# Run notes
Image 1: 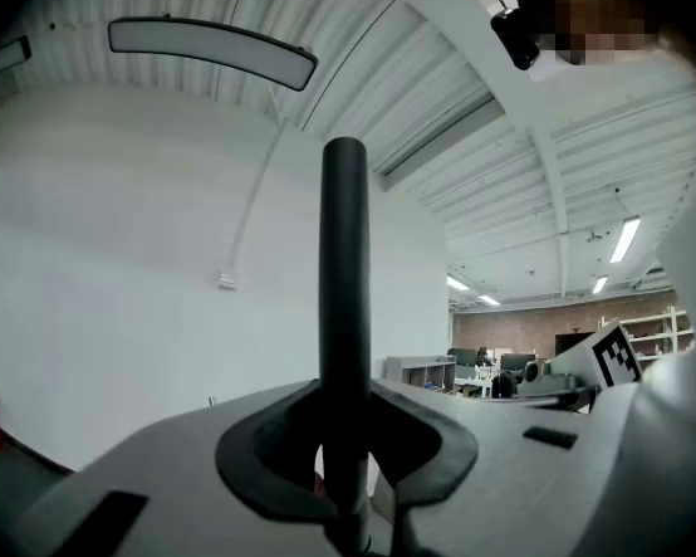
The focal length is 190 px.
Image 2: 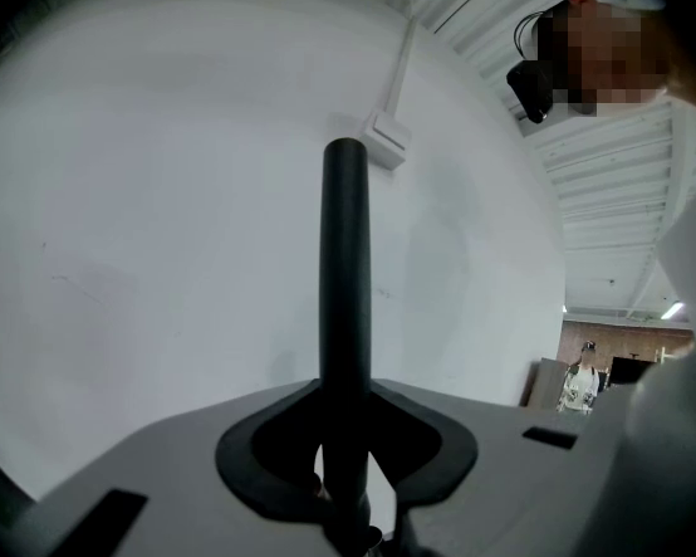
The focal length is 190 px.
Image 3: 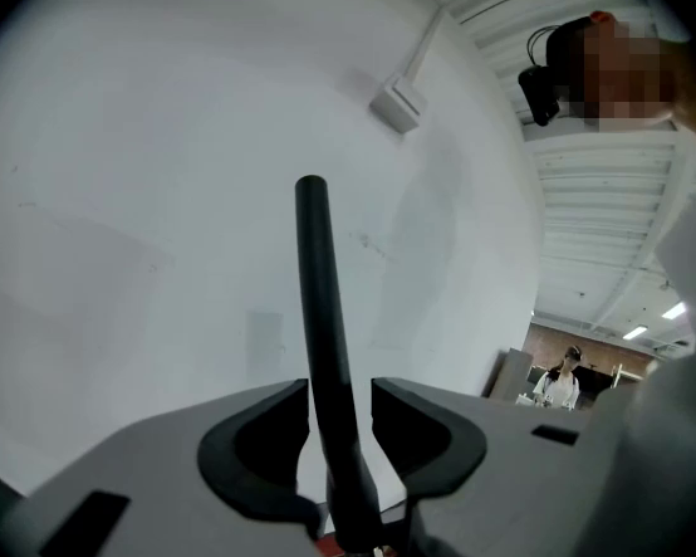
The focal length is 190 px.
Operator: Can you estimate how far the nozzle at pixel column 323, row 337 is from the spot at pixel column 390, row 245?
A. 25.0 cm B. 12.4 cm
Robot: A. 25.0 cm
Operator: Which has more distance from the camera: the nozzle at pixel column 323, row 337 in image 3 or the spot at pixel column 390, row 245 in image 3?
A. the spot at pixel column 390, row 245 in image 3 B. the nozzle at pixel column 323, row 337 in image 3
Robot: A. the spot at pixel column 390, row 245 in image 3
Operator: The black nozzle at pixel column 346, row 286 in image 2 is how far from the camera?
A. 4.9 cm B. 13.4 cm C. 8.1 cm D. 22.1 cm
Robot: C. 8.1 cm
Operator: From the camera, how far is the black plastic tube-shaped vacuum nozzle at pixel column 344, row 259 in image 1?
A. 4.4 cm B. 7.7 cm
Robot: B. 7.7 cm
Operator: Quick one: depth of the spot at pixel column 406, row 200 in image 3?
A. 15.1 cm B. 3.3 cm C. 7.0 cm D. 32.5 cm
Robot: D. 32.5 cm
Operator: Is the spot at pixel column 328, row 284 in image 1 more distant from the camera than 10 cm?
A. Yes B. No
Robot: B. No
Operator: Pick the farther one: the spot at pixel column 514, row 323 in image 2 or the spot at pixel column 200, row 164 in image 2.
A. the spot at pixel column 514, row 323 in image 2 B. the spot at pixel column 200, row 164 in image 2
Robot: A. the spot at pixel column 514, row 323 in image 2
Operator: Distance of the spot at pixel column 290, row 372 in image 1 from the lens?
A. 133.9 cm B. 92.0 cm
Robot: B. 92.0 cm
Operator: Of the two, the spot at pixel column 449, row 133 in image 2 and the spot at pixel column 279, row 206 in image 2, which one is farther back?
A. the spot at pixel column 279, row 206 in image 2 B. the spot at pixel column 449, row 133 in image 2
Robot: B. the spot at pixel column 449, row 133 in image 2
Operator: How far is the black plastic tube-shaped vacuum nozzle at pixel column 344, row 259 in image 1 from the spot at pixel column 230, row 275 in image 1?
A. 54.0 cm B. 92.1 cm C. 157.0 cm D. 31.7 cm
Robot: B. 92.1 cm
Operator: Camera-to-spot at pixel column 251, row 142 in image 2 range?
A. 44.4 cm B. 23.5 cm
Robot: B. 23.5 cm
